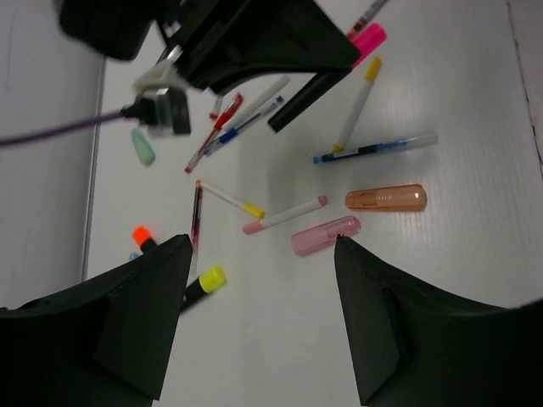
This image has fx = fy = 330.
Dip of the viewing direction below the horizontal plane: 58°
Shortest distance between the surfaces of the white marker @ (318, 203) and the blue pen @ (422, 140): 4.2 centimetres
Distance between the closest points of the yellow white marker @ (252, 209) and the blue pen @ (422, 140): 9.3 centimetres
